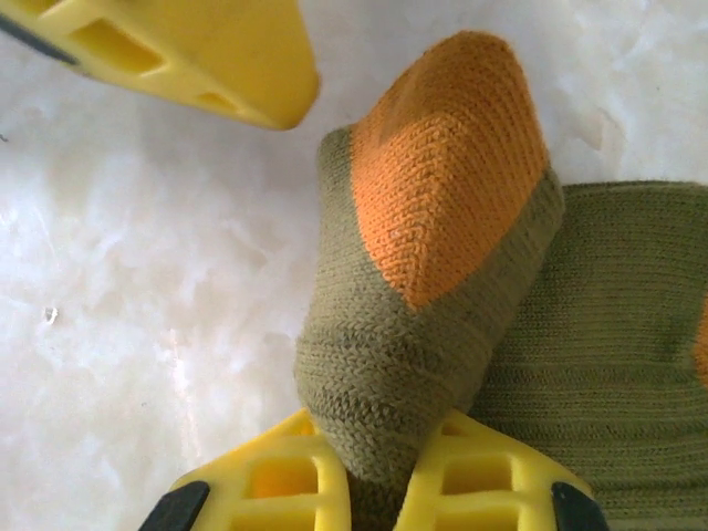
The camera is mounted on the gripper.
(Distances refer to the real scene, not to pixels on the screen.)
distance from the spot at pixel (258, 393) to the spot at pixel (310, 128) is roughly 82 millimeters
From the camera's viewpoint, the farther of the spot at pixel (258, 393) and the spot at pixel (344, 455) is the spot at pixel (258, 393).
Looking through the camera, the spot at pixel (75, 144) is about 144 millimeters away.
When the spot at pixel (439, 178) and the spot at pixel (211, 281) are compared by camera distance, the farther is the spot at pixel (211, 281).
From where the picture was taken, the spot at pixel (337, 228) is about 87 millimeters away.
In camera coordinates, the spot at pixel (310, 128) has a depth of 139 millimeters.
